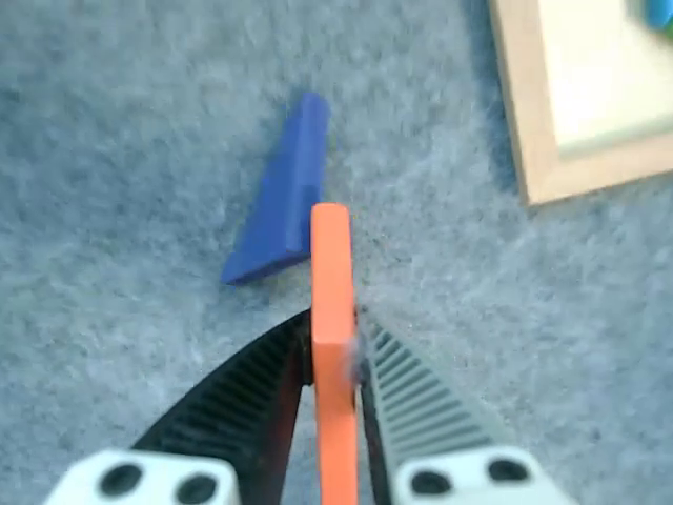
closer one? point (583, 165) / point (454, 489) Point (454, 489)
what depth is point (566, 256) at Approximately 14.6 centimetres
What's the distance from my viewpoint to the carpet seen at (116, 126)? Approximately 14.1 centimetres
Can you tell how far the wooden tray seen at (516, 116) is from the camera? Approximately 12.3 centimetres
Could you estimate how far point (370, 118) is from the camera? Approximately 13.4 centimetres
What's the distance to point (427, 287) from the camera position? Approximately 15.3 centimetres
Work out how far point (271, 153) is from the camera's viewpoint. Approximately 14.0 centimetres
